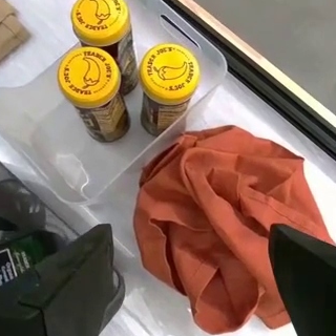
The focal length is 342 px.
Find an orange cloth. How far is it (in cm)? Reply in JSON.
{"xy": [225, 216], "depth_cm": 28.8}
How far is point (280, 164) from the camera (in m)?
0.341
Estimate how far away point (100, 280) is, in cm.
8.9
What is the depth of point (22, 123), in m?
0.377
